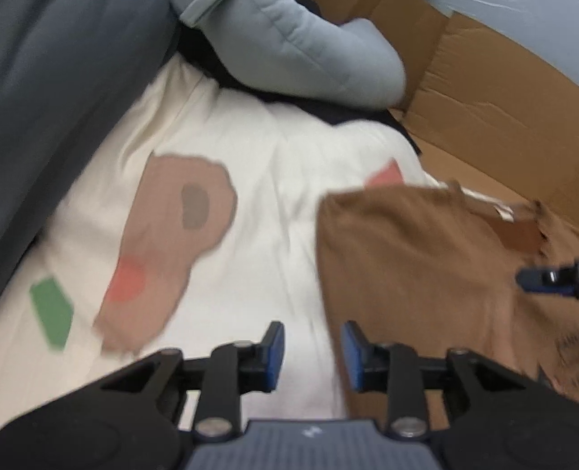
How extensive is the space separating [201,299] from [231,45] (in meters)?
0.204

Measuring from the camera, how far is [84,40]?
160mm

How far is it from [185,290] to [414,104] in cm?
44.4

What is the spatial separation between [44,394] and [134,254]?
4.70 inches

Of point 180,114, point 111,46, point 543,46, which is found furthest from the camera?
point 543,46

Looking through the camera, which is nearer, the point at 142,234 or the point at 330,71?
the point at 142,234

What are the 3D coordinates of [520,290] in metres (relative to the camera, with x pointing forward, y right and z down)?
(0.277, 0.236, 0.055)

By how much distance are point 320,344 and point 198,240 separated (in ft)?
0.353

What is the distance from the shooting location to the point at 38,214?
0.189 meters

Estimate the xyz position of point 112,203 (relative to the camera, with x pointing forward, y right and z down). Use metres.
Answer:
(0.216, -0.128, -0.024)

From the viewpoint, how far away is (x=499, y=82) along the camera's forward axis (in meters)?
0.379

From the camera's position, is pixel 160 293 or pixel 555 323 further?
pixel 555 323

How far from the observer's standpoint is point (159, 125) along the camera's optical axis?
244 mm

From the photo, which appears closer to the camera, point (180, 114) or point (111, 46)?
point (111, 46)

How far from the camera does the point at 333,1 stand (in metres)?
0.385

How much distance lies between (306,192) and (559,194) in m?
0.480

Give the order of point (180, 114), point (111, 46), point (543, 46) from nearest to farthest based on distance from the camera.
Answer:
point (111, 46) < point (180, 114) < point (543, 46)

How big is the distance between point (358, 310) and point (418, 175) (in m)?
0.175

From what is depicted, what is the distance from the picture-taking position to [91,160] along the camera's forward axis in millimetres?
214

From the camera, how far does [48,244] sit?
208 millimetres

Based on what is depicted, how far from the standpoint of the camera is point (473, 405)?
5.8 cm

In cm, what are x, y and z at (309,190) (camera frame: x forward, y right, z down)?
(24.5, 1.5, -3.3)

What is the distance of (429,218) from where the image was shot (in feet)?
0.931
